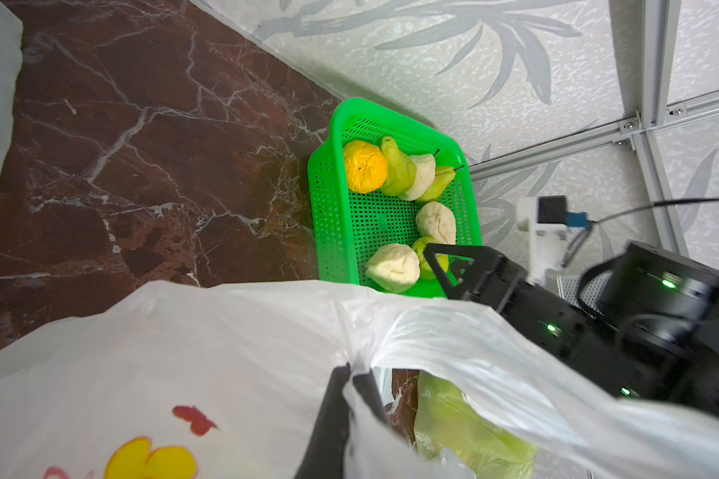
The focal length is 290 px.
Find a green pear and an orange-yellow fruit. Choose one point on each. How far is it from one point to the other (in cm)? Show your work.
Green pear: at (446, 174), depth ≈ 55.0 cm
Orange-yellow fruit: at (367, 168), depth ≈ 40.0 cm
Difference across the image ≈ 15.5 cm
Depth difference = 55.0 − 40.0 = 15.0 cm
Total distance = √(difference across the image² + depth difference²) = √(15.5² + 15.0²) = 21.6 cm
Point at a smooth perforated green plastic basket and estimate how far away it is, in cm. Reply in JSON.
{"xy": [350, 219], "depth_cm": 31.2}
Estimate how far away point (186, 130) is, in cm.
29.9
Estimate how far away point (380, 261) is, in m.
0.419
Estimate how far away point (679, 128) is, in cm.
54.7
